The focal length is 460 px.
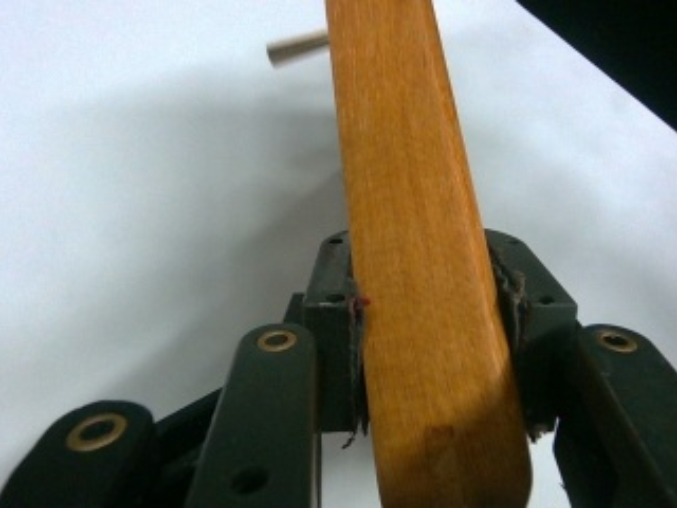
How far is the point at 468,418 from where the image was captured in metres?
0.070

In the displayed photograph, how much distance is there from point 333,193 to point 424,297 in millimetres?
143

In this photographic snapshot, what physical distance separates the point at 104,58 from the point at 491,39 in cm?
25.8

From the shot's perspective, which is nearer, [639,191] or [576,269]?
[576,269]

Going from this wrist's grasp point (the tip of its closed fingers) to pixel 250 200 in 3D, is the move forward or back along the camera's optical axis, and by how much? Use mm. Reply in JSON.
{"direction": "forward", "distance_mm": 89}

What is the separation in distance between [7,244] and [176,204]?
0.186 ft

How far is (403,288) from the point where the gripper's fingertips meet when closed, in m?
0.034

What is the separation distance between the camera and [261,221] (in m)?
0.197

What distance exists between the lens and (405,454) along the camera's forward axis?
2.79 inches

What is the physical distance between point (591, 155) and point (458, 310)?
0.274 m

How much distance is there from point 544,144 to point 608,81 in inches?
5.11

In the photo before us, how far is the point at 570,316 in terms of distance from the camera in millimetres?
75

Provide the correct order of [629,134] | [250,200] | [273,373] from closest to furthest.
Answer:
[273,373]
[250,200]
[629,134]

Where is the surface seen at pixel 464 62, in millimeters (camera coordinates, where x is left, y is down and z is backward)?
(-86, -130, -304)

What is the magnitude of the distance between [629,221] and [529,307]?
24.6 centimetres

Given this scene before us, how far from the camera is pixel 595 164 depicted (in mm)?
290

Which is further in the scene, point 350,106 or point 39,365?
point 39,365

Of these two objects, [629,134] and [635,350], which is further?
[629,134]

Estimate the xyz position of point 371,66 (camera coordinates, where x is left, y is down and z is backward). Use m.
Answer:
(-0.007, -0.039, -0.094)

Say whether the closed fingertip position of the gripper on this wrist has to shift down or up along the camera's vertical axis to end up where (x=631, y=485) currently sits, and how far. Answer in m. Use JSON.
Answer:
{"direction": "down", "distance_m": 0.021}

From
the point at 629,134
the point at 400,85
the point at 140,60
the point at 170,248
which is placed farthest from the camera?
the point at 629,134

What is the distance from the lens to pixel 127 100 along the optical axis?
0.687 ft

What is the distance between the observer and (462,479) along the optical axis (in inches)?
2.67

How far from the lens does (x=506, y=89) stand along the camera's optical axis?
304 mm

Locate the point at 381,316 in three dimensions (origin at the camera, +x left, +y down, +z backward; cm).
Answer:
(-0.8, 1.1, -7.8)

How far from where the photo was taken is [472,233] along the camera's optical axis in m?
0.079

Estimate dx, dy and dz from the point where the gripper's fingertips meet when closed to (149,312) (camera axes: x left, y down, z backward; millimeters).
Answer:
(85, 14, -54)
